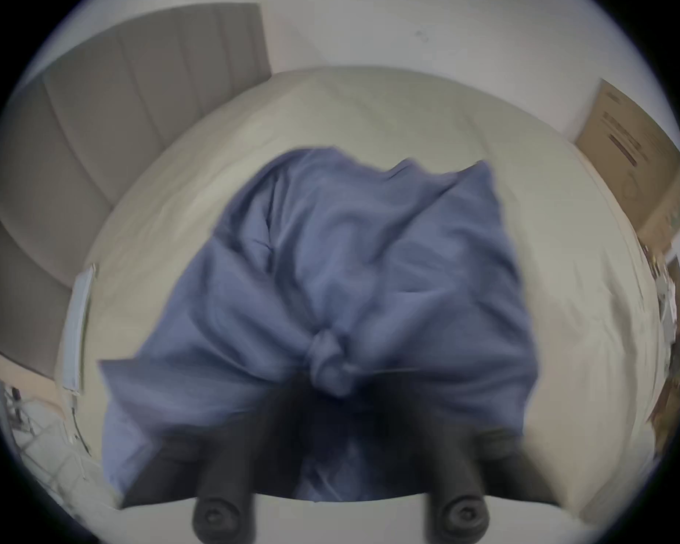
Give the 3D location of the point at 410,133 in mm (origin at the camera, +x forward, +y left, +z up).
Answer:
(232, -95, 187)

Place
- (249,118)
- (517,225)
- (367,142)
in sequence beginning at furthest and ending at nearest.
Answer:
(249,118), (367,142), (517,225)

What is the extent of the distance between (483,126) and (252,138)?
414 millimetres

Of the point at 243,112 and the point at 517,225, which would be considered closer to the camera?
the point at 517,225

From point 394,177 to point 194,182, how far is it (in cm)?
24.0

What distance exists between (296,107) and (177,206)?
27.3cm

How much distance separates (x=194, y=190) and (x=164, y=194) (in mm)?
65

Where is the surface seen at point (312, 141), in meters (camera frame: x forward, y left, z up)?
(0.224, 0.033, 0.161)

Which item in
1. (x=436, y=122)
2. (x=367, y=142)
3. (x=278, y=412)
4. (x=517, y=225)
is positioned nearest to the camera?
(x=278, y=412)

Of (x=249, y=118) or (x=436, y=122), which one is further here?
(x=249, y=118)

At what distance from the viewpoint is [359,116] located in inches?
10.25

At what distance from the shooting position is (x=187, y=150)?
0.874 feet

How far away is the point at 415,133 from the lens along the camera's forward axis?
233 millimetres

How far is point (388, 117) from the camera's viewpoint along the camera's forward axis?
260 mm

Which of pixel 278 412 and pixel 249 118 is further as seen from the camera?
pixel 249 118

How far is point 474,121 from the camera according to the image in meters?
0.281

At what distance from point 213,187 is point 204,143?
0.551ft

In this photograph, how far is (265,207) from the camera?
161mm

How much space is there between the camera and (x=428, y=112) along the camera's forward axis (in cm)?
28.0

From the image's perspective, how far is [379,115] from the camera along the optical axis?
10.35 inches

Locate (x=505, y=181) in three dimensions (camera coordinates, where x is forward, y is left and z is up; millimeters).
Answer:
(189, -204, 111)

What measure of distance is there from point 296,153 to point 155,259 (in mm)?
192

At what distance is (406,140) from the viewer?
222mm
